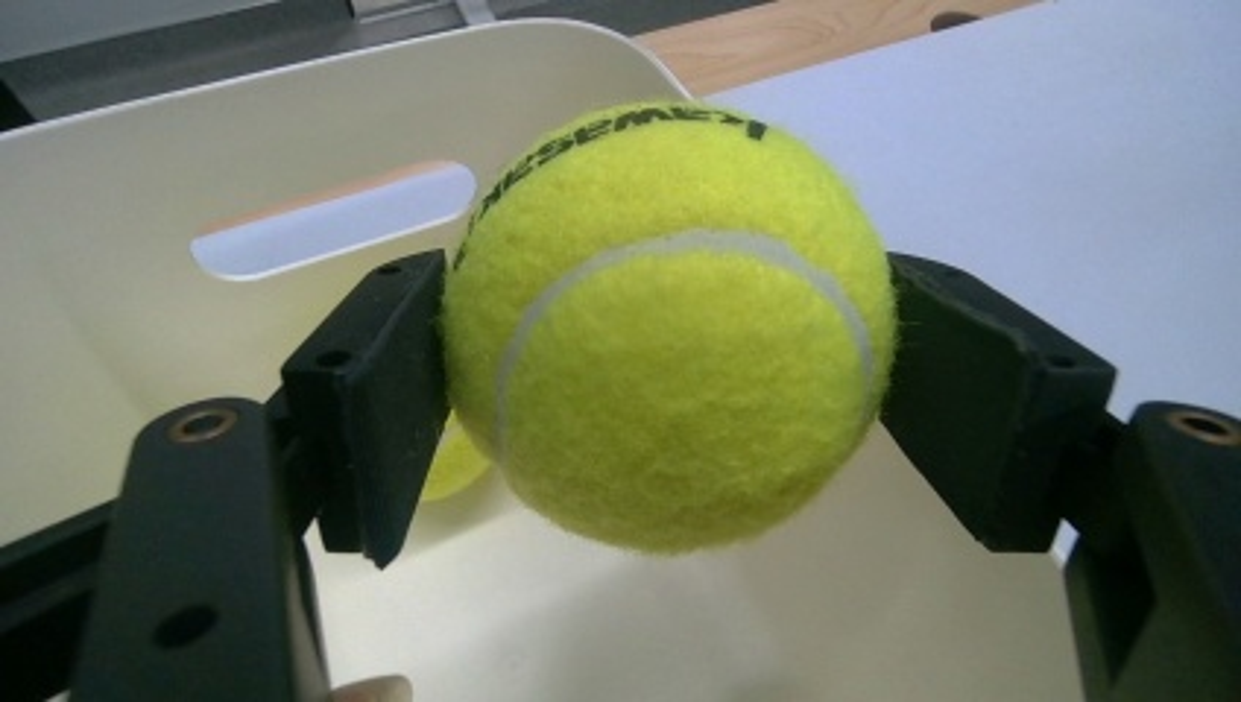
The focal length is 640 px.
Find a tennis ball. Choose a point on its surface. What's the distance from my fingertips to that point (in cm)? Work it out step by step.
Where the fingertips would meet: at (648, 323), depth ≈ 10.8 cm
Tennis ball: at (668, 320), depth ≈ 6.2 cm
Forward = object depth − fingertip depth = 6.2 − 10.8 = -4.6 cm
Right of the fingertips ≈ 0.0 cm
Down from the fingertips ≈ 0.2 cm
Straight-line distance = √(forward² + right² + down²) = √((-4.6)² + 0.0² + 0.2²) = 4.6 cm
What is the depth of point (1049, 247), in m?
0.326
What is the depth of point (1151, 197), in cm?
34.8
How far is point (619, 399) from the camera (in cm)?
6.4
